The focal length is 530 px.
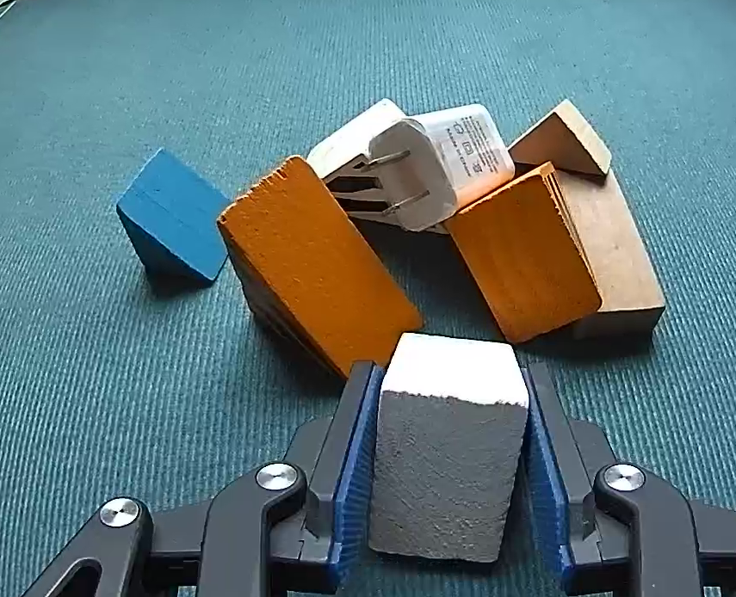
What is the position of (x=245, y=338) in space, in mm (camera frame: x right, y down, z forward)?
(-35, 12, 149)

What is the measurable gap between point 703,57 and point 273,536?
0.319m

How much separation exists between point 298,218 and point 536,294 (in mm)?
66

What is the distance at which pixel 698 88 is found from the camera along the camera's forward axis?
22.0 centimetres

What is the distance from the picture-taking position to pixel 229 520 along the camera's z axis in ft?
0.244

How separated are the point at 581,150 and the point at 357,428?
0.390 feet

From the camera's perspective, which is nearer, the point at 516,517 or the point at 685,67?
the point at 516,517

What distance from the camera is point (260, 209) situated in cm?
12.5

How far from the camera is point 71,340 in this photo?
149 millimetres

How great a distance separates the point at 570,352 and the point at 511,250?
34mm

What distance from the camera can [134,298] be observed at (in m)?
0.158

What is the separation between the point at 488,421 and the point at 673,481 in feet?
0.209

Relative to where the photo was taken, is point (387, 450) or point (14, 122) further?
point (14, 122)

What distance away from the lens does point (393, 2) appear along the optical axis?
0.878ft

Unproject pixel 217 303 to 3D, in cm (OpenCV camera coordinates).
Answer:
(-4.5, 0.2, 15.6)

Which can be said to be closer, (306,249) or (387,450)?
(387,450)

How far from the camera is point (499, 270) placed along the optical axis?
141 mm

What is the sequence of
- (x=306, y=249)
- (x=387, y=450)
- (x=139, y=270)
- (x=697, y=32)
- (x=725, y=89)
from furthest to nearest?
(x=697, y=32), (x=725, y=89), (x=139, y=270), (x=306, y=249), (x=387, y=450)

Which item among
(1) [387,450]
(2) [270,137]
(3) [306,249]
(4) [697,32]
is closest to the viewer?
(1) [387,450]

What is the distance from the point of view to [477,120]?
15.7cm

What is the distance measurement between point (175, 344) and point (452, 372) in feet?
0.273

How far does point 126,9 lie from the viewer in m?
0.281

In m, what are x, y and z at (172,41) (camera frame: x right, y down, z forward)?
(-0.111, -0.134, 0.250)
